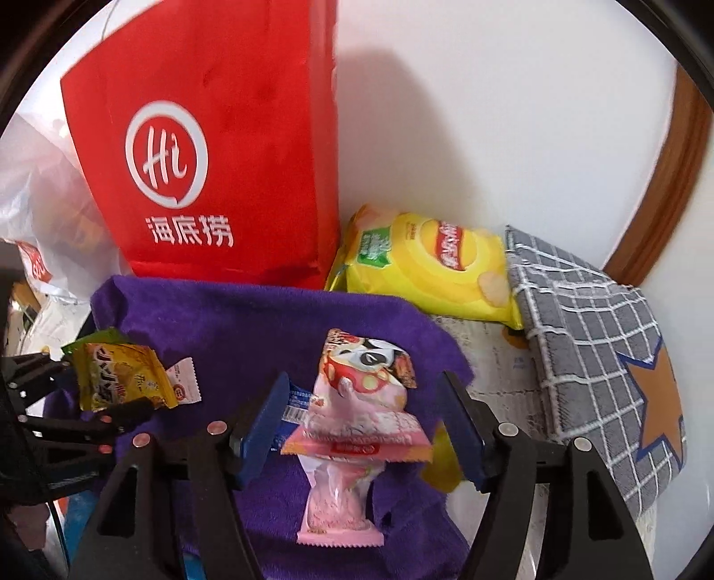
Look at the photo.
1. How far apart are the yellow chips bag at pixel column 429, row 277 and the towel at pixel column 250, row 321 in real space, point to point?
Around 16.1 centimeters
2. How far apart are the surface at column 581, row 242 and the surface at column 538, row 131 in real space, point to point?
Around 19.3 centimeters
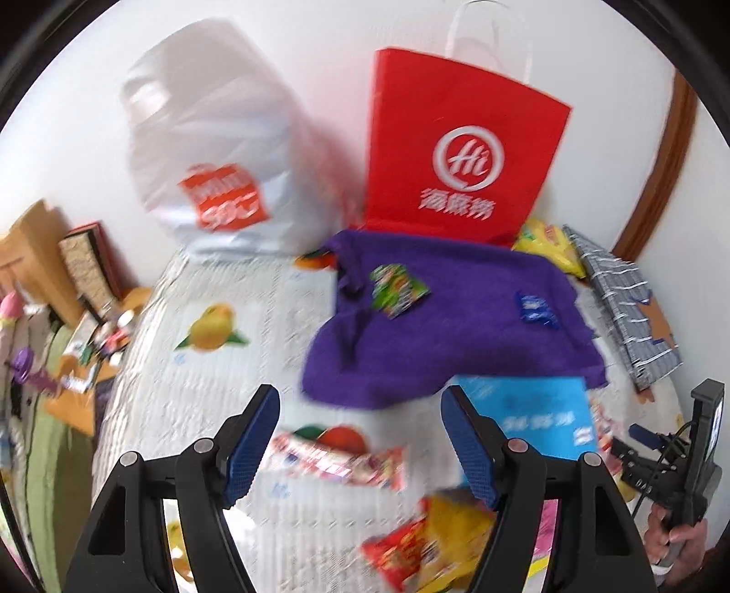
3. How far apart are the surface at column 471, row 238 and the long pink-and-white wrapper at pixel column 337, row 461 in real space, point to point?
Around 32.3 centimeters
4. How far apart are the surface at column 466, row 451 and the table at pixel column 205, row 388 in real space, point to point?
Around 24.5 centimeters
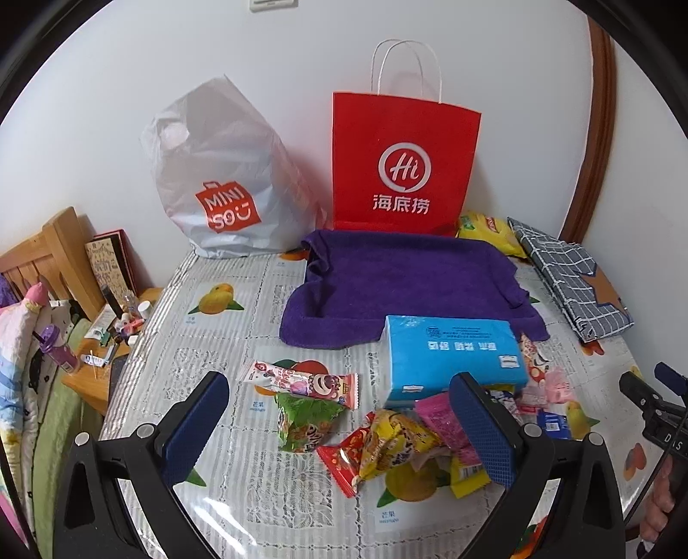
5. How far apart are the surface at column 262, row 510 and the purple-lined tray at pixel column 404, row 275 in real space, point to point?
Around 36.9 centimeters
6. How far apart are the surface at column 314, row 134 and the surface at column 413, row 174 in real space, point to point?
Around 20.9 centimeters
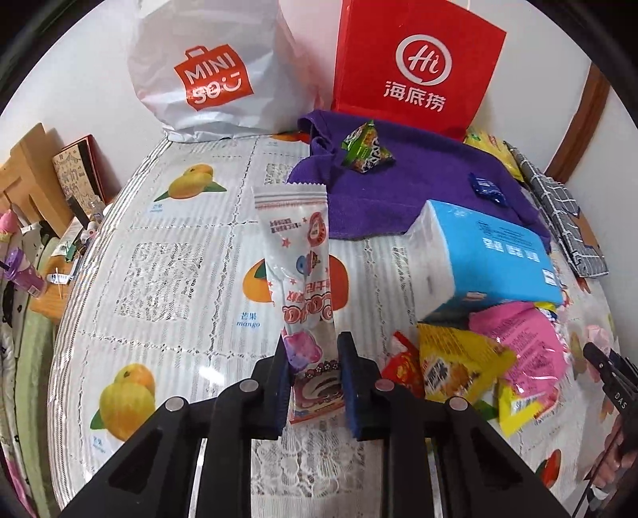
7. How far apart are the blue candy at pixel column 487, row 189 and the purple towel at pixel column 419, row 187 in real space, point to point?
Around 11.6 centimeters
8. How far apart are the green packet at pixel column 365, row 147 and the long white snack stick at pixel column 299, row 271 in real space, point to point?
Around 21.1 centimeters
